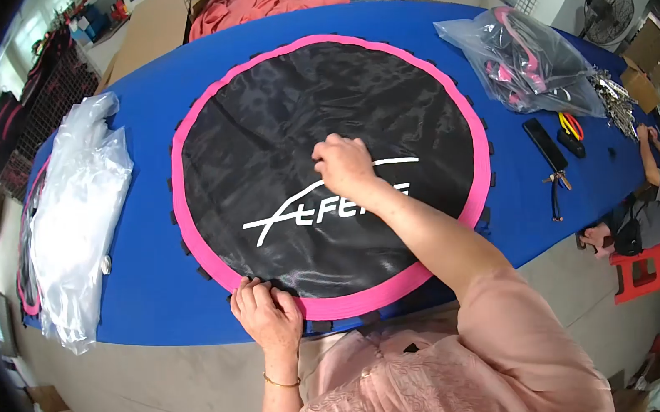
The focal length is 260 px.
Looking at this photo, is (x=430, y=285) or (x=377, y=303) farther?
(x=430, y=285)

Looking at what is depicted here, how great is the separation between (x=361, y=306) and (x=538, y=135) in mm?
635

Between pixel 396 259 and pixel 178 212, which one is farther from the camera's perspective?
pixel 178 212

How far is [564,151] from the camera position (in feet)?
1.578

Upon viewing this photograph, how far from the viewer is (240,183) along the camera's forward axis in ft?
1.660

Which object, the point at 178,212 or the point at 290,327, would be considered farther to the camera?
the point at 178,212

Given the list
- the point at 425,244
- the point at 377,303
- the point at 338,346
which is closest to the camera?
the point at 425,244

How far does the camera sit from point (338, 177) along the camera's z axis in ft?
1.367

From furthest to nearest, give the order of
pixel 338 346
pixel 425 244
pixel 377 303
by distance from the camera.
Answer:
pixel 338 346 → pixel 377 303 → pixel 425 244

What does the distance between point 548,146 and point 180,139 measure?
94.2 cm

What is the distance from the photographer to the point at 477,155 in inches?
18.75

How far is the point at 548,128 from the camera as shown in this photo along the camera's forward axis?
1.680 feet

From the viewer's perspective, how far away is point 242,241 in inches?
18.20

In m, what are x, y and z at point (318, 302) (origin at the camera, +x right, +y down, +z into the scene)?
(-0.023, 0.164, 0.415)

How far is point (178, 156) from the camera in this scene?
0.515 metres

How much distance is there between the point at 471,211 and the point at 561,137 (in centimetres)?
44.3

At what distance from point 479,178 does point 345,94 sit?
36.9 cm

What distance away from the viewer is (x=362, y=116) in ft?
1.824

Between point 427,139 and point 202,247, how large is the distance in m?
0.515

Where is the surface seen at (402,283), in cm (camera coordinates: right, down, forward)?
(11.9, 12.9, 40.0)

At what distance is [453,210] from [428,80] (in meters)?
0.357

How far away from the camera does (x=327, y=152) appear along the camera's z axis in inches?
16.98

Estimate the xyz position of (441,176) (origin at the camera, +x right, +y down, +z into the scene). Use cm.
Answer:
(22.3, -6.1, 48.2)
